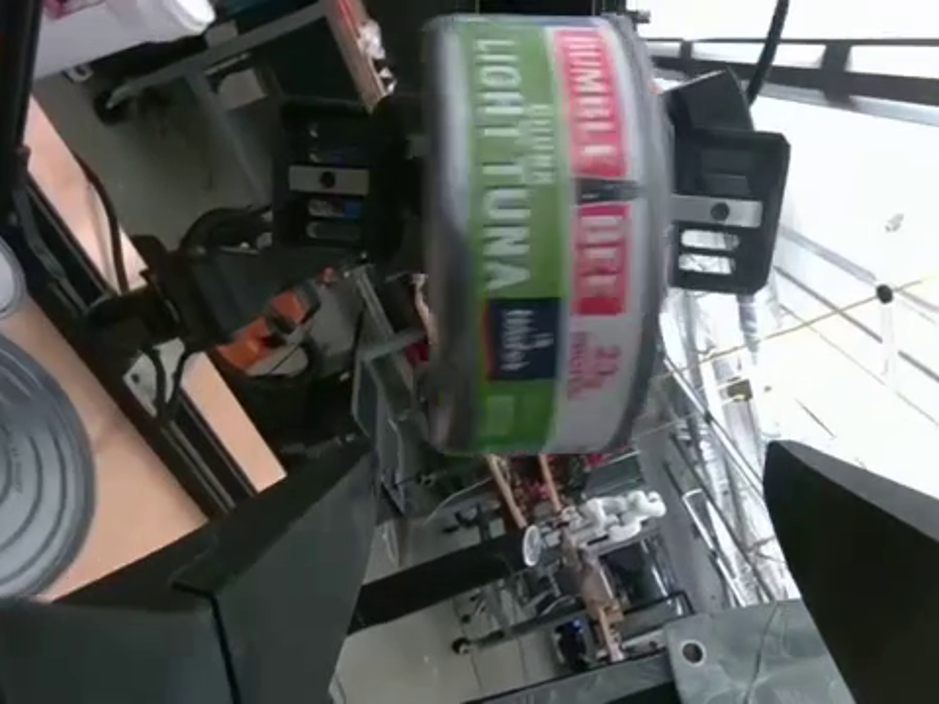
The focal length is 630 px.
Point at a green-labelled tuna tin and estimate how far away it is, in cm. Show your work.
Location: (542, 114)
Edge pixels: (427, 234), (666, 234)
Apparent size = 666 - 427 = 239 px
True size ≈ 3.5 cm
Distance = focal length · true size / apparent size = 630 · 3.5 / 239 = 9.2 cm
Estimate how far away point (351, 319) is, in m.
3.858
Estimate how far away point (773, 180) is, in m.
0.220
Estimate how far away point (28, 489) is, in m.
0.174
